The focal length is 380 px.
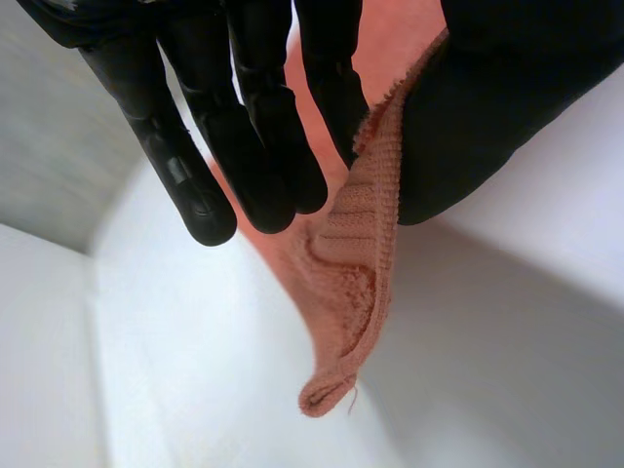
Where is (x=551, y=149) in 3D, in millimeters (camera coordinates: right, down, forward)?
(117, -43, 186)

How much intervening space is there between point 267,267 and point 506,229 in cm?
16.7

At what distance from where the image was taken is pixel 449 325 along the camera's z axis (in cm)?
18.4

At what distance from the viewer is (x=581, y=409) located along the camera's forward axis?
0.141 m

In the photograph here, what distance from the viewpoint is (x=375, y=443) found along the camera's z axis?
0.606 ft

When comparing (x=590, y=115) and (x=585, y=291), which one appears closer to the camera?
(x=585, y=291)

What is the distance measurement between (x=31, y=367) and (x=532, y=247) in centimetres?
45.1

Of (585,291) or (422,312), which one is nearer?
(585,291)

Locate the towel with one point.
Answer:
(356, 274)

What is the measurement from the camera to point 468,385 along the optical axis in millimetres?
168

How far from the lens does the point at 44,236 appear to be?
24.75 inches

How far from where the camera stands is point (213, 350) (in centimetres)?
29.3

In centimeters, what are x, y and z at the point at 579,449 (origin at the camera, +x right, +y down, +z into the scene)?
(9.7, 7.7, 13.8)

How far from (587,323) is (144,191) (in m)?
0.558

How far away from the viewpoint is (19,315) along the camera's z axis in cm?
42.8

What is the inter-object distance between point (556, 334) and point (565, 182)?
0.236 feet

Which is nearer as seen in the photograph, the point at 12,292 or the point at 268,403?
the point at 268,403

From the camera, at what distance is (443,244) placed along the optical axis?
20.2 cm
